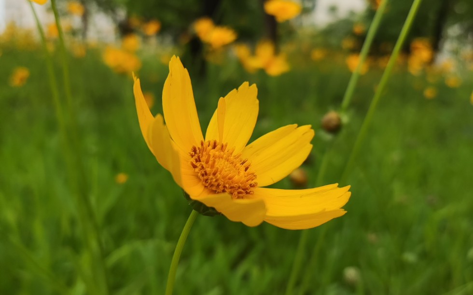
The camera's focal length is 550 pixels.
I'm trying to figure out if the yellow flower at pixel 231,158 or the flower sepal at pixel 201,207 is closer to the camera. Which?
the flower sepal

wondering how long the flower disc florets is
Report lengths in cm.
1.5 cm

